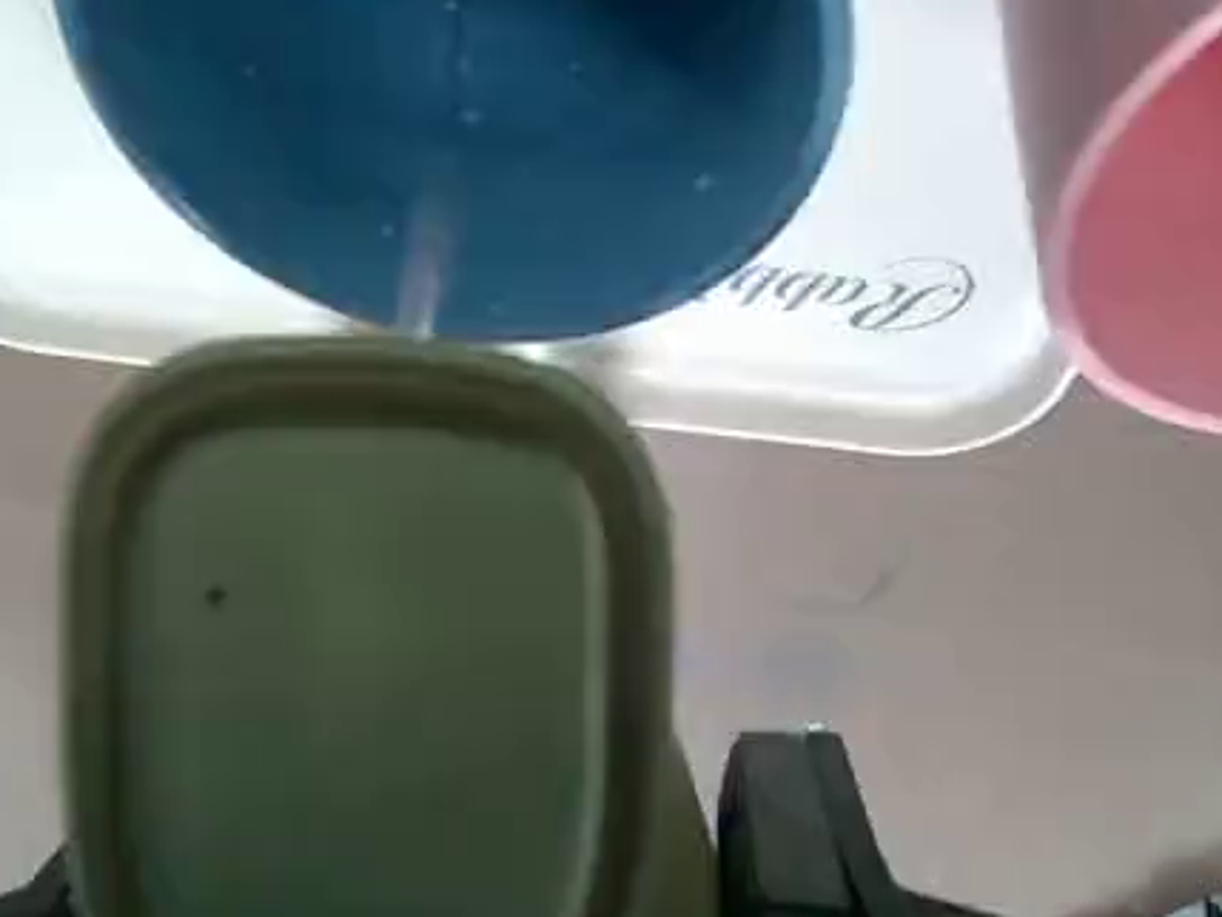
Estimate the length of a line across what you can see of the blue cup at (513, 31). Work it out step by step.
Actual span ≈ 7.5 cm
Endpoints: (61, 31), (850, 31)
Span in pixels = 850 − 61 = 789 px
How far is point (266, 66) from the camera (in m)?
0.14
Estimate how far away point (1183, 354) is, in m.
0.14
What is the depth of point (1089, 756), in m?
0.49
